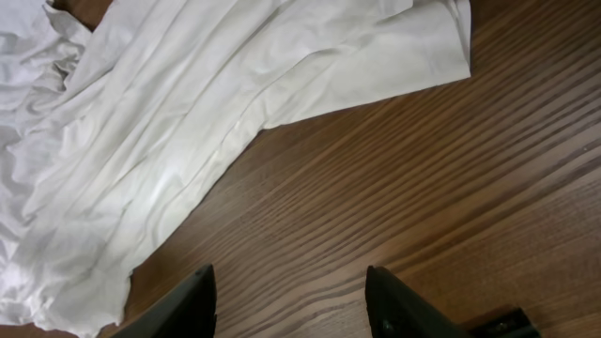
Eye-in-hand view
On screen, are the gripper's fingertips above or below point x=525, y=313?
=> above
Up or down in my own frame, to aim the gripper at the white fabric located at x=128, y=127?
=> down
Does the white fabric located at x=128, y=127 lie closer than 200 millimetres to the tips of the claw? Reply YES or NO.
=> NO
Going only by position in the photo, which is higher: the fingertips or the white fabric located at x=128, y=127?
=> the white fabric located at x=128, y=127
